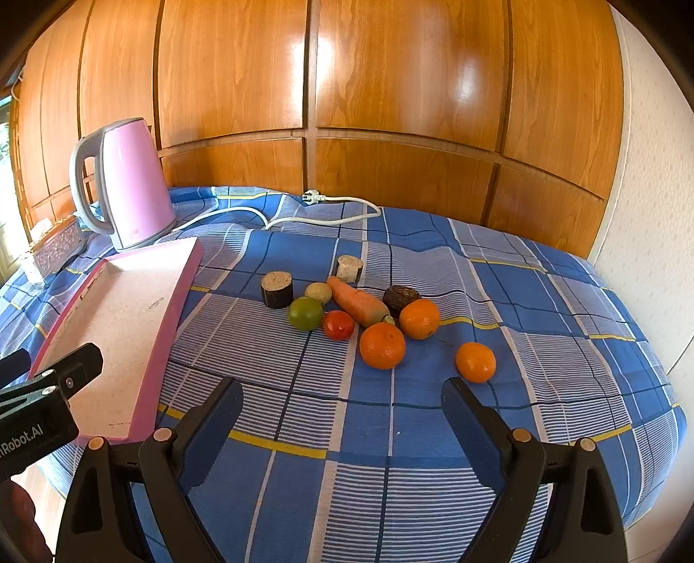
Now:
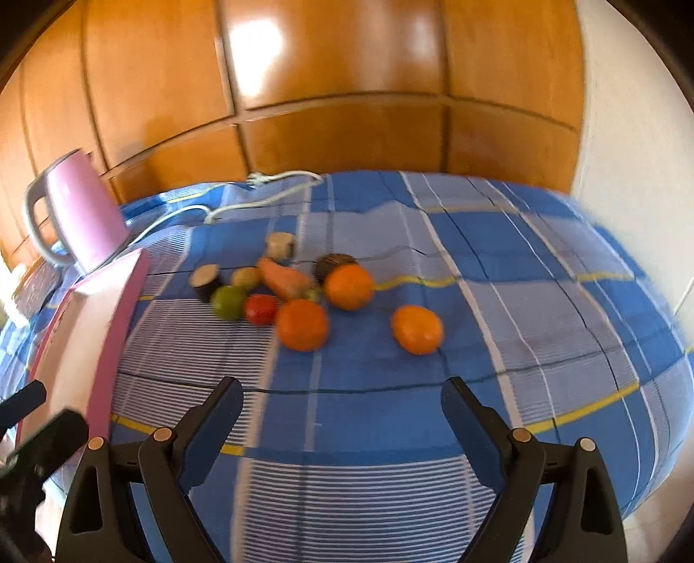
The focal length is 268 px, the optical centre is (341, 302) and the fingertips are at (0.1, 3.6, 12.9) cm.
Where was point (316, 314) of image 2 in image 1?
[400, 339]
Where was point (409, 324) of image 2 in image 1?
[471, 357]
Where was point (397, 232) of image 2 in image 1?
[450, 275]
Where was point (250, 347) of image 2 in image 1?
[325, 358]
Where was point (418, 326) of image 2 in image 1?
[478, 360]
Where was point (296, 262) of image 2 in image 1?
[362, 286]
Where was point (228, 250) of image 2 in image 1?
[291, 260]
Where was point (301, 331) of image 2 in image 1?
[386, 352]
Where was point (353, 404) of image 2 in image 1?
[425, 417]
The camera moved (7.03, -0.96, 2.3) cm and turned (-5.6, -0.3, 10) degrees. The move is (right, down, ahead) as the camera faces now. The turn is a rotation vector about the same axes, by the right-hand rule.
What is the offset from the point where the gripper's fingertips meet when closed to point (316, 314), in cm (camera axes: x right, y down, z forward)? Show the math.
In image 1: (400, 339)
Lens distortion: small
With the camera's turn undone = (400, 339) rotated by (5.6, 0.3, -10) degrees = (404, 302)
Shift in x = 404 - 316 = 88 px
Pixels from centre = 404 - 341 = 63 px
Depth = (focal length * move right - pixels from centre * move ahead) / shift = (268 * 7.03 - 63 * 2.3) / 88 = (1884.04 - 144.9) / 88 = 1739.14 / 88 = 19.8 cm
Right of the camera = (x - centre x) * depth / focal length = (316 - 341) * 19.8 / 268 = -1.8 cm
Down from the camera = (y - centre y) * depth / focal length = (314 - 302) * 19.8 / 268 = 0.9 cm
Offset = (right, down, depth) - fingertips = (-1.8, 0.9, 19.8) - (0.1, 3.6, 12.9) = (-1.9, -2.7, 6.9) cm
Between the fingers? no
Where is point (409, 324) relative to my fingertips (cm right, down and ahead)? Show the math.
In image 1: (471, 357)
Lens distortion: too large to triangulate
Depth by eye ~ 18.6 cm
Right of the camera ~ 4.9 cm
Down from the camera ~ 1.6 cm
Offset = (right, down, depth) - fingertips = (4.9, 1.6, 18.6) - (0.1, 3.6, 12.9) = (4.8, -2.0, 5.7) cm
Between the fingers? no
